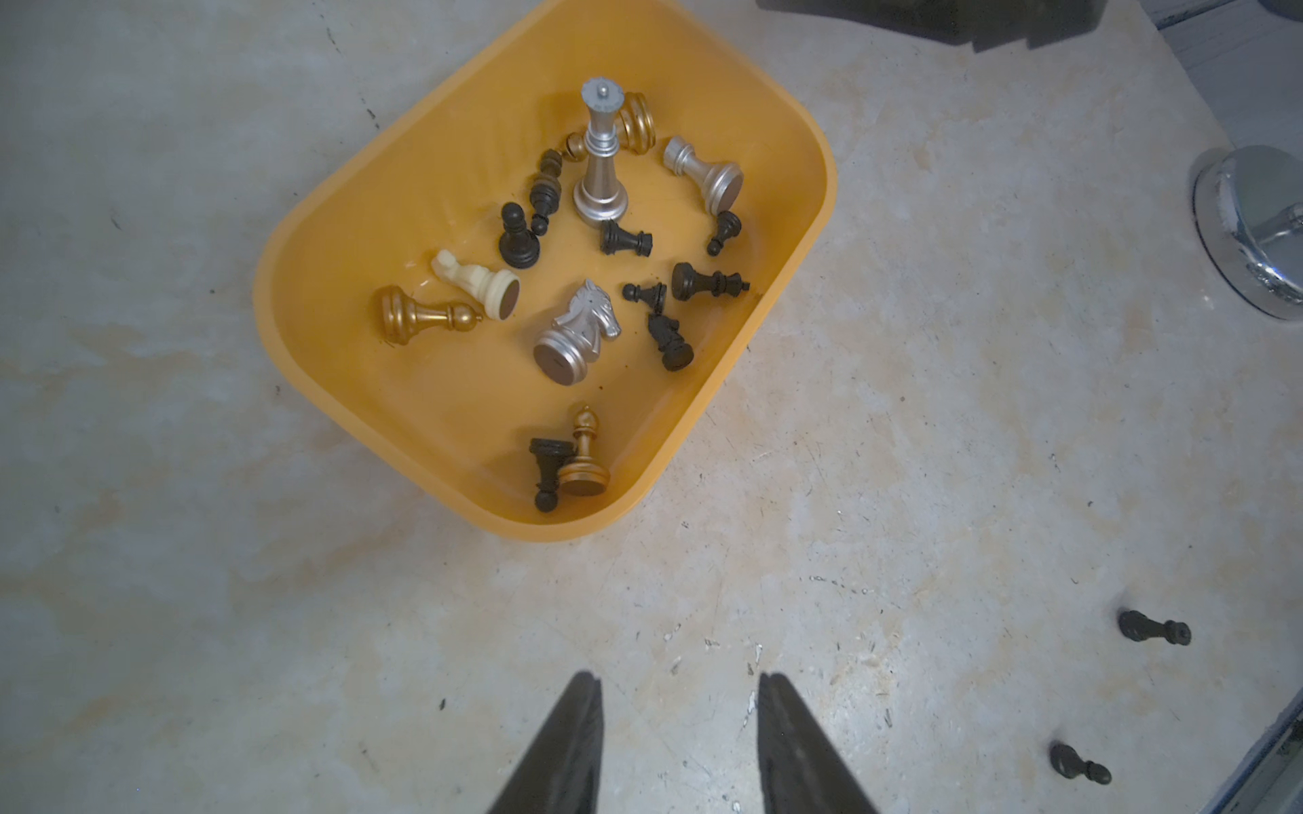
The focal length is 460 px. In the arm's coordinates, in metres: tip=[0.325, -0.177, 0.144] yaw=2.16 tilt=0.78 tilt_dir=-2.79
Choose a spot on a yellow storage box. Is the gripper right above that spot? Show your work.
Yellow storage box: pixel (395, 403)
Spot straight below the gripper: (601, 616)
Offset right in the picture ≈ -0.101 m
Offset up in the picture ≈ 0.092 m
Picture right, in the arm's axes = (cos(yaw), sin(yaw)) = (cos(2.16), sin(2.16)) = (-0.556, 0.831)
Picture up, in the arm's axes = (-sin(yaw), cos(yaw)) = (-0.831, -0.556)
Move = offset right × picture right + offset up × picture up = -0.101 × (-0.556, 0.831) + 0.092 × (-0.831, -0.556) = (-0.020, -0.135) m
Goal = tip + move = (0.325, -0.177) + (-0.020, -0.135) = (0.305, -0.312) m
Length of the move = √((-0.020)² + (-0.135)²) = 0.136 m
Lined up (within 0.02 m)? 0.136 ≥ 0.02, so no
